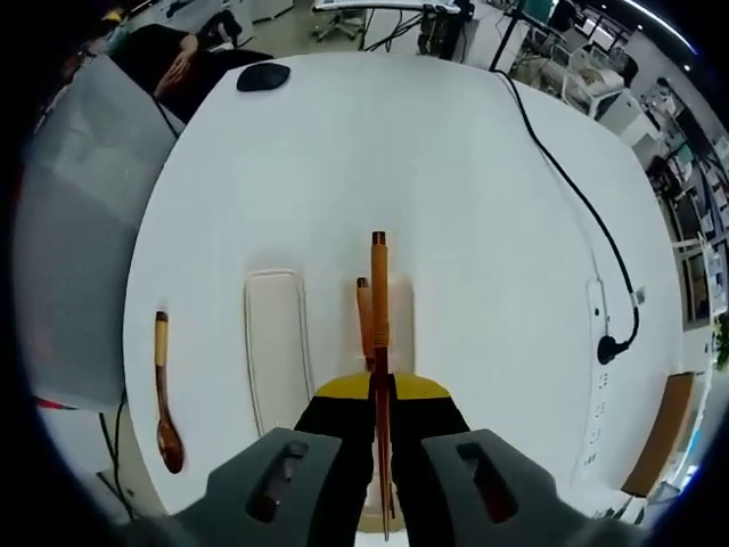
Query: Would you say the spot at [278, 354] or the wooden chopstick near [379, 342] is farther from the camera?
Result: The spot at [278, 354]
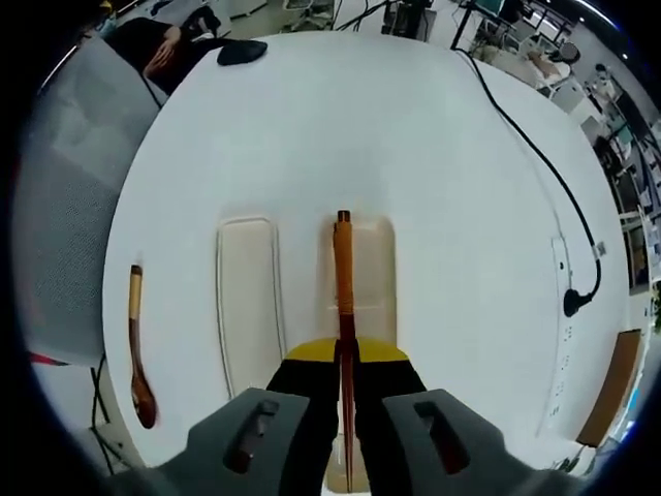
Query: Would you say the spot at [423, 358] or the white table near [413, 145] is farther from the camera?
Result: The white table near [413, 145]
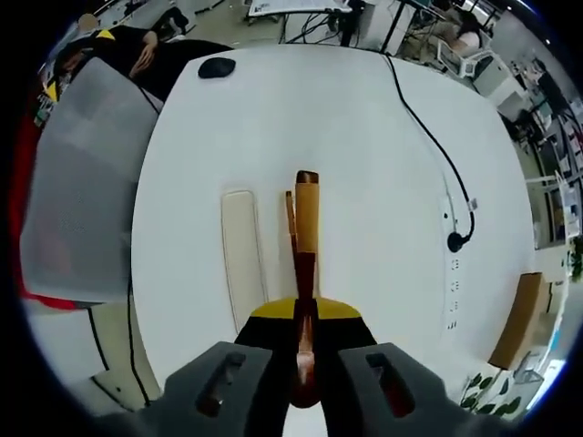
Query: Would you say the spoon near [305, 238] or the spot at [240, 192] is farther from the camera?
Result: The spot at [240, 192]
